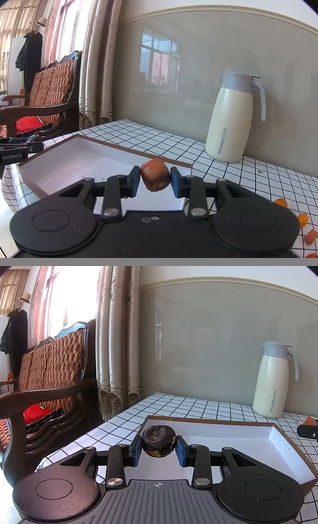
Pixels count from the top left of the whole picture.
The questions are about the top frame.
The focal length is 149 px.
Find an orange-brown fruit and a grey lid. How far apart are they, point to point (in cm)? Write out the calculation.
Orange-brown fruit: at (156, 176), depth ≈ 12.6 cm
Grey lid: at (237, 82), depth ≈ 35.2 cm
Gap in the image plane ≈ 29.3 cm
Depth gap = 35.2 - 12.6 = 22.6 cm
Total distance = √(gap in the image plane² + depth gap²) = √(29.3² + 22.6²) = 37.0 cm
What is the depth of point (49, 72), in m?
1.06
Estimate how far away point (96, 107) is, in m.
0.74
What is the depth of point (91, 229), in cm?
4.3
